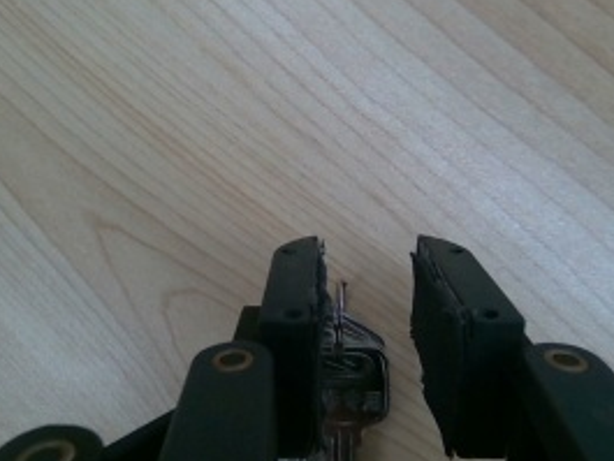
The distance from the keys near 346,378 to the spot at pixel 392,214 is 47 mm.
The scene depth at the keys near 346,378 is 106 mm.
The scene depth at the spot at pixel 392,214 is 133 mm.
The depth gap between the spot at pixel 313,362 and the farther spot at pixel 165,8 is 70 mm.
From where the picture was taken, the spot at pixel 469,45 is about 134 mm away.
